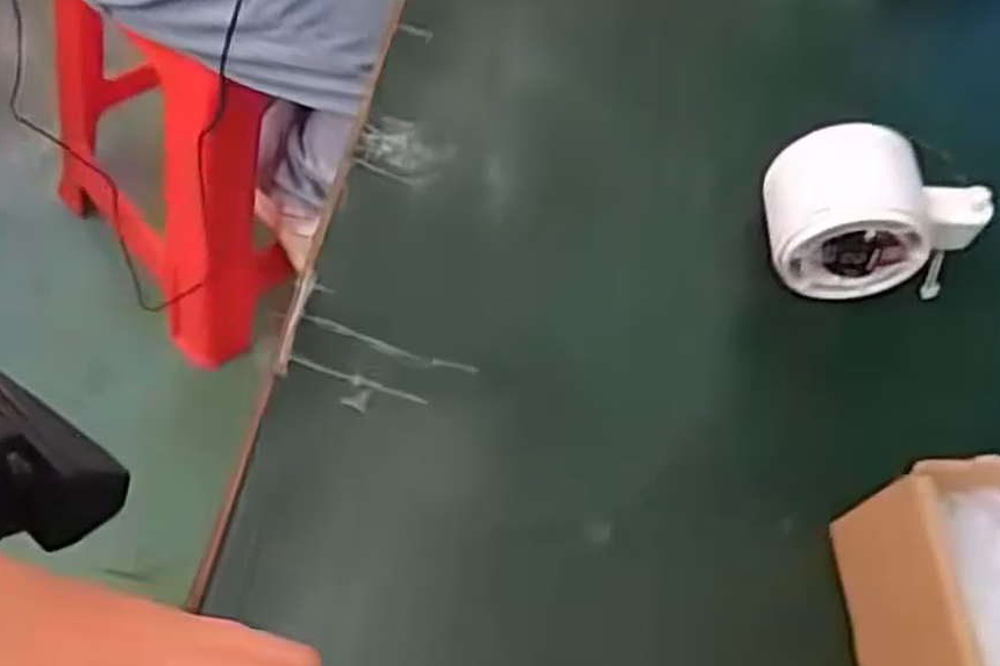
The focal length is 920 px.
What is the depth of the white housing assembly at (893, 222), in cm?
38.6
